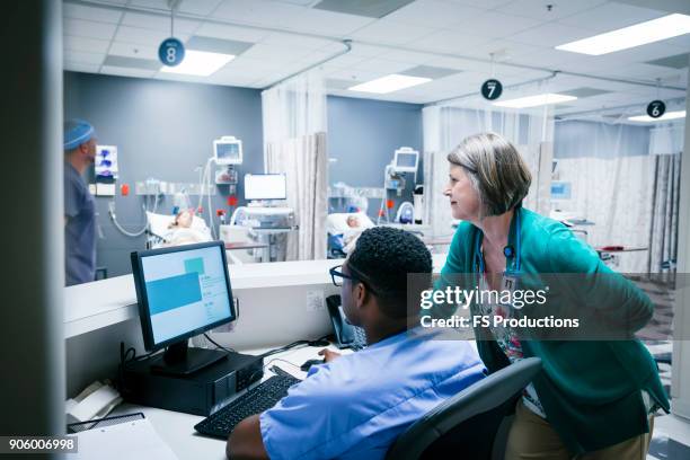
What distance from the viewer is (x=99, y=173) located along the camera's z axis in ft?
20.2

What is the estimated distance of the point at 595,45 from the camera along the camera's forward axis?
16.6 feet

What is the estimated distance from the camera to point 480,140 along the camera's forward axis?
1.52 m

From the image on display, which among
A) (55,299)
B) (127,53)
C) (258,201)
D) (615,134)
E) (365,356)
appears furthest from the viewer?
(615,134)

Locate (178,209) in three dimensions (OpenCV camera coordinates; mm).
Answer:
(-2051, -257, 6578)

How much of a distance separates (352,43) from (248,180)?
6.74 ft

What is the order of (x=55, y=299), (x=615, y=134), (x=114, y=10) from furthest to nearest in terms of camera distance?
(x=615, y=134), (x=114, y=10), (x=55, y=299)

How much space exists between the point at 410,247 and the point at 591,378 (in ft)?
2.12

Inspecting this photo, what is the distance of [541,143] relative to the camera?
5621mm

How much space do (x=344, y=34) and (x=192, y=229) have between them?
221 centimetres

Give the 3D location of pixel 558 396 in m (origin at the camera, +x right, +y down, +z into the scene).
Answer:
(0.55, 0.43, 1.36)

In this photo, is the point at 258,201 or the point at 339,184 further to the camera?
the point at 339,184

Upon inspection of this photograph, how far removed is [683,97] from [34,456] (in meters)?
9.21

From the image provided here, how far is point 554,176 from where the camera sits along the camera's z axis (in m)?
8.62

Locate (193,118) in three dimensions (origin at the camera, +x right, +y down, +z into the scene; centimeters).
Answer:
(-190, -139, 668)

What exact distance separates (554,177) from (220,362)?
8.01 meters

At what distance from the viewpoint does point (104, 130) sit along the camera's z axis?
6.19 meters

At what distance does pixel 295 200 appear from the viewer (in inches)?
223

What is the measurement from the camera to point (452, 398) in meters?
0.86

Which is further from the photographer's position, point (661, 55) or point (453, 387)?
point (661, 55)

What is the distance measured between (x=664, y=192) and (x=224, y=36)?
18.7 feet

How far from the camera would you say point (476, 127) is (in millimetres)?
7719
